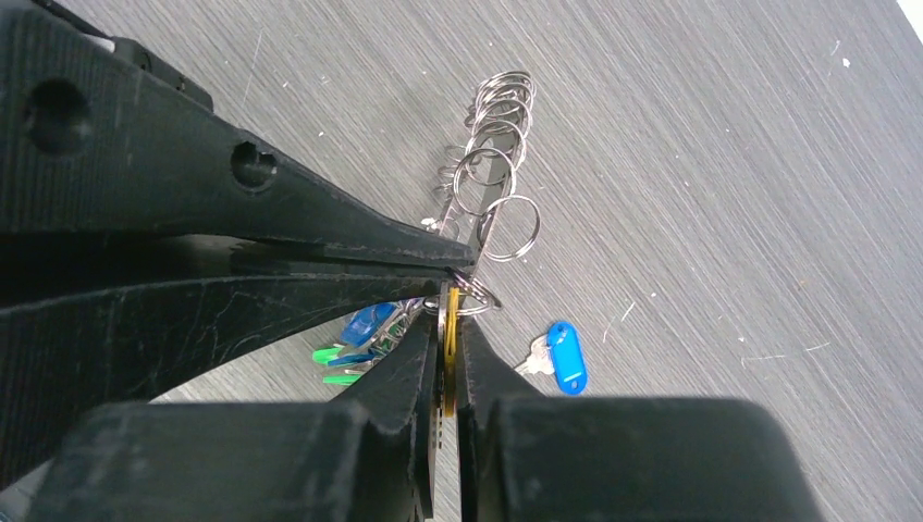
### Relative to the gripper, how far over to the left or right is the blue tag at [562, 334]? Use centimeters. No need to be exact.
Maybe 7 centimeters right.

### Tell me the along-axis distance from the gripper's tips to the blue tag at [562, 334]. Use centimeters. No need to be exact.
It's 8 centimeters.

